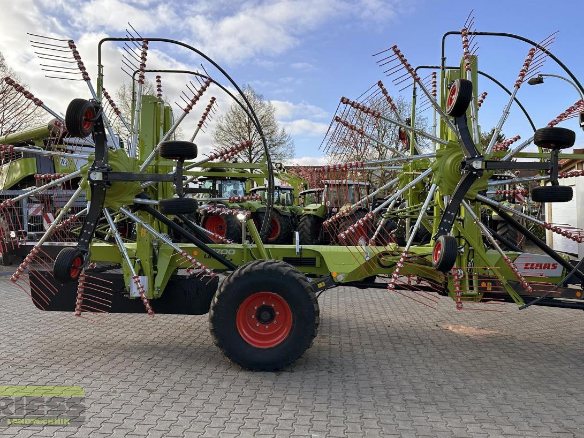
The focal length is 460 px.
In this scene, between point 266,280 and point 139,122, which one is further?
point 139,122

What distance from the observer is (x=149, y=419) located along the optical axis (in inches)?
135

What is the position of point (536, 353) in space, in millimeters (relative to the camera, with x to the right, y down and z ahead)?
(2682, 1473, 5034)

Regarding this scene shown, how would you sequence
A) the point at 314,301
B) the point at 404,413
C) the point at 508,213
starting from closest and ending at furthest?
the point at 404,413 < the point at 314,301 < the point at 508,213

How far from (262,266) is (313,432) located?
1546mm

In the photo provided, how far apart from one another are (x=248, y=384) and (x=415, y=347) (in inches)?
84.1

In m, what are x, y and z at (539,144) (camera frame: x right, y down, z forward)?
(2.19, -0.66, 4.03)

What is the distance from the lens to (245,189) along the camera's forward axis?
14692mm

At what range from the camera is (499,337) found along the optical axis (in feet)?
18.6

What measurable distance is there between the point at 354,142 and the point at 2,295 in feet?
23.6

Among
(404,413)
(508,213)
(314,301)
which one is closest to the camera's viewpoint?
(404,413)

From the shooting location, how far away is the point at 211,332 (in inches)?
168

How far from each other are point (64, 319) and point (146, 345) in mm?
1919

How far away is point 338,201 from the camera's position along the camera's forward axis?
15.2 feet

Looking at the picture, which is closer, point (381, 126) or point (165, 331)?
point (381, 126)

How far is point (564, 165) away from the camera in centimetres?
1426

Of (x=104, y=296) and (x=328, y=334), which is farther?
(x=328, y=334)

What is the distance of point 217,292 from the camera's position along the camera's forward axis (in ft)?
14.1

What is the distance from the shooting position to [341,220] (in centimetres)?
500

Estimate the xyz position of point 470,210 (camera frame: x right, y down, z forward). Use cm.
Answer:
(170, -8, 436)

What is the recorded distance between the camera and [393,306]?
764 centimetres

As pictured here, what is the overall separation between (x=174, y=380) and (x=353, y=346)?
2.07 metres

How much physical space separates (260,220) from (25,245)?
7.32 metres
